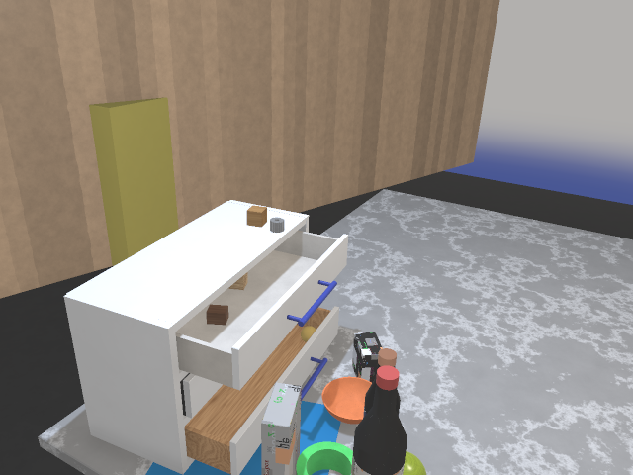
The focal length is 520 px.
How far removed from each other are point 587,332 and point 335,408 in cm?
72.1

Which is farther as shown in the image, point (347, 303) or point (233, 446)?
point (347, 303)

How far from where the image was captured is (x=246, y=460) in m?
0.904

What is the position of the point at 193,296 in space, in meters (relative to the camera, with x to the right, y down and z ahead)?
(-0.204, 0.097, 0.864)

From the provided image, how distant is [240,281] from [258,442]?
30.8 cm

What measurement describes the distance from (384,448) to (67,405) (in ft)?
6.009

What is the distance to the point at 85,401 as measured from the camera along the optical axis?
940mm

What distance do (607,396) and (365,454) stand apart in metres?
0.685

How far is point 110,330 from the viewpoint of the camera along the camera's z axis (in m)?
0.835

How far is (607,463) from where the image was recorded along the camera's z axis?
37.73 inches

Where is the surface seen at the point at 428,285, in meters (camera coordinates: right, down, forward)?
(0.330, 0.141, 1.538)

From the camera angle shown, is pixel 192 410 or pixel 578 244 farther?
pixel 578 244

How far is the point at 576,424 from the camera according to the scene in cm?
104.7

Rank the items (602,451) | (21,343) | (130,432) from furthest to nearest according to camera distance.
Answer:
1. (21,343)
2. (602,451)
3. (130,432)

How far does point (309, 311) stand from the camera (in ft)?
3.041

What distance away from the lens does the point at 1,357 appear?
7.823 feet

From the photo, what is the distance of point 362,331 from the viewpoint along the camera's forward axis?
131.5 centimetres

